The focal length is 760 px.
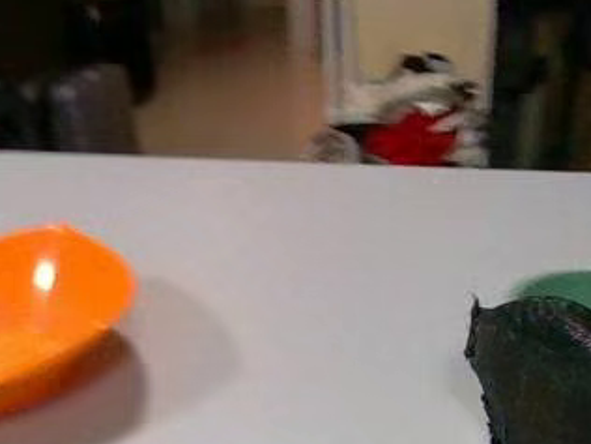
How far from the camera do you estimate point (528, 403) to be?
9.0 centimetres

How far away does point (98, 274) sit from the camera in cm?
47.9

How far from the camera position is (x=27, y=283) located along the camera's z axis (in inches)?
19.67

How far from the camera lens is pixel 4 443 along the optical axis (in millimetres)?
384

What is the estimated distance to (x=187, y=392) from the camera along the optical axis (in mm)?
421

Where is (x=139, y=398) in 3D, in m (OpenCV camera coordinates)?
(-0.088, 0.100, 0.417)

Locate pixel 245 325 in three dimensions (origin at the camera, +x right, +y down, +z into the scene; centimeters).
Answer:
(-3.2, 6.6, 48.1)

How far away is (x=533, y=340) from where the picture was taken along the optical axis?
0.291 ft

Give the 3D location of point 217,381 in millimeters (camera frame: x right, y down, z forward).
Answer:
(-45, 92, 429)

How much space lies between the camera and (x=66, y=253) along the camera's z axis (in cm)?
50.2

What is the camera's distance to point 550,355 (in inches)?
3.37

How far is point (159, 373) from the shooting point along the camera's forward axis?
17.21 inches
